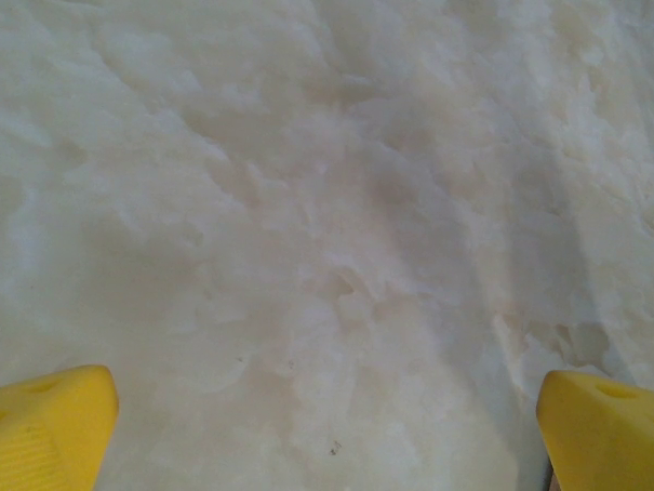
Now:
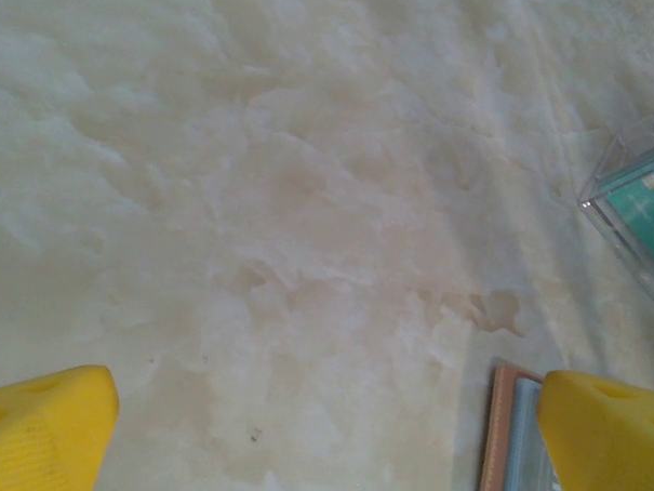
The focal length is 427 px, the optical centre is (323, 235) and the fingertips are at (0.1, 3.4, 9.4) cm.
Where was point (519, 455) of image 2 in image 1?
out of view
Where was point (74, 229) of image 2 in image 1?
[176, 221]
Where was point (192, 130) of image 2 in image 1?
[292, 133]
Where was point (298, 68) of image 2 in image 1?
[395, 80]
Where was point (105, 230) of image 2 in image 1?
[205, 225]
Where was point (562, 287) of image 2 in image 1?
out of view
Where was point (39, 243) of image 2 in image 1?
[145, 232]
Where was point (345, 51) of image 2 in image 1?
[440, 65]
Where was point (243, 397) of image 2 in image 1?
[326, 407]
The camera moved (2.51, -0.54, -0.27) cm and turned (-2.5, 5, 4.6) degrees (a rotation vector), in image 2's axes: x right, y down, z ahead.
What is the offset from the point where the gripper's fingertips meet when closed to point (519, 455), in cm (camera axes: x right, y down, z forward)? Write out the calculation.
Same point in image 1: out of view, so can't triangulate
Estimated depth ~ 22.0 cm
Right of the camera ~ 10.2 cm
Down from the camera ~ 11.5 cm
From the fingertips = (right, down, depth) - fingertips = (10.2, 11.5, 22.0) - (0.1, 3.4, 9.4) = (10.1, 8.1, 12.6) cm
Between the fingers? no
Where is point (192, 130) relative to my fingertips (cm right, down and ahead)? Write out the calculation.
Same point in image 1: (292, 133)
Lens distortion: small
Without the rotation = (292, 133) rotated by (2.5, -5, -4.6) degrees = (245, 116)
Parallax in x = 245 - 192 = 53 px
Pixels from centre = 245 - 323 = -78 px
Depth = (focal length * move right - pixels from centre * move ahead) / parallax = (427 * 2.51 - (-78) * (-0.27)) / 53 = (1071.77 - 21.06) / 53 = 1050.71 / 53 = 19.8 cm
Right of the camera = (x - centre x) * depth / focal length = (192 - 323) * 19.8 / 427 = -6.1 cm
Down from the camera = (y - centre y) * depth / focal length = (130 - 235) * 19.8 / 427 = -4.9 cm
From the fingertips = (right, down, depth) - fingertips = (-6.1, -4.9, 19.8) - (0.1, 3.4, 9.4) = (-6.2, -8.3, 10.4) cm
Between the fingers? no
